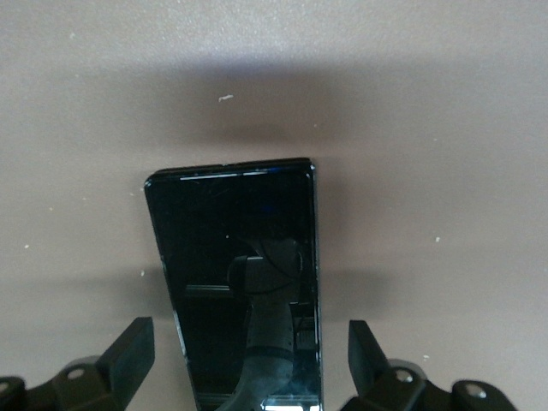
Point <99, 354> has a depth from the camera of 18.0 centimeters.
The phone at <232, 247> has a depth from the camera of 14.7 centimeters.
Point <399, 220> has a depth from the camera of 15.2 centimeters.
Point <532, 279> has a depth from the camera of 16.6 centimeters.
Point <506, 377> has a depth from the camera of 19.2 centimeters.
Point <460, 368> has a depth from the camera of 18.9 centimeters.
